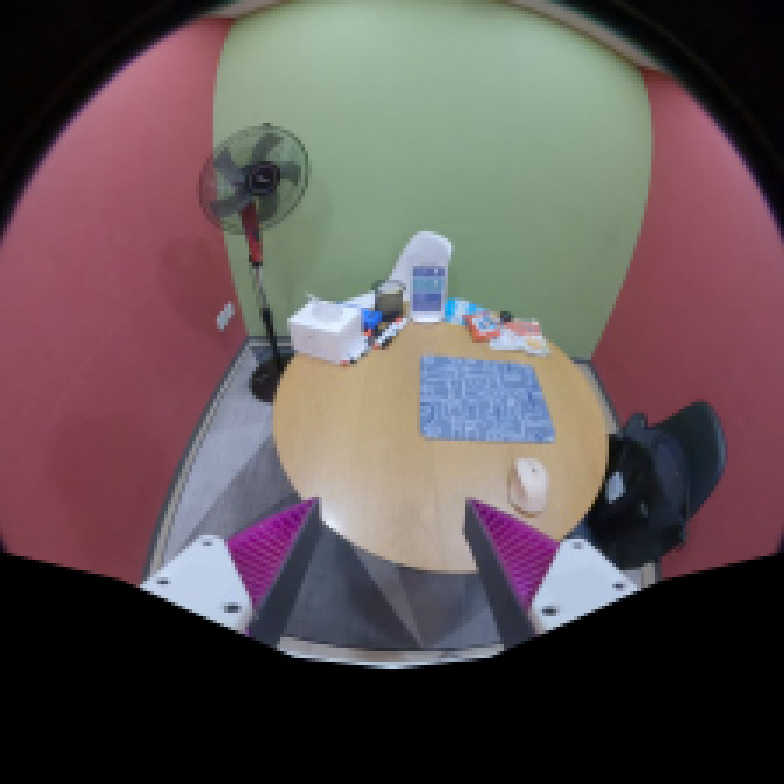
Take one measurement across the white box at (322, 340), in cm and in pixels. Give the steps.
True size ≈ 13.6 cm
Opposite edges: (319, 360), (330, 305)
Size in the image = √((330 - 319)² + (360 - 305)²) = 56 px
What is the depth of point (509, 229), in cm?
134.0
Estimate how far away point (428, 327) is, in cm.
85.8
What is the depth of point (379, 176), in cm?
118.8
